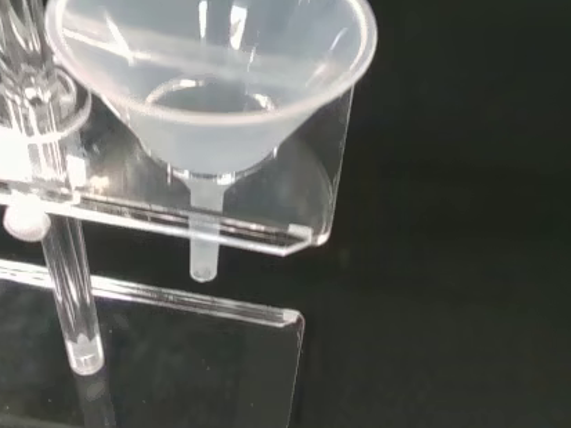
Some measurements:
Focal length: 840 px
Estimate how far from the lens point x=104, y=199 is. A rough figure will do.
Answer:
approximately 10 inches
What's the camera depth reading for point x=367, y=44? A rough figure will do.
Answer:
approximately 9 inches
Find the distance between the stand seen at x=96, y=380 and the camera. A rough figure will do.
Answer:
approximately 16 inches
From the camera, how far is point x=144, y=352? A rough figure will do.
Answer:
approximately 16 inches
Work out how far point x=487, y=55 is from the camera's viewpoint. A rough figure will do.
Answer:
approximately 23 inches
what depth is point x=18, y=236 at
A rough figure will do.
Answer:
approximately 11 inches
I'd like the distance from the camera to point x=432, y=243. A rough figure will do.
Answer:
approximately 18 inches
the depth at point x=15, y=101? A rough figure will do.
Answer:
approximately 10 inches
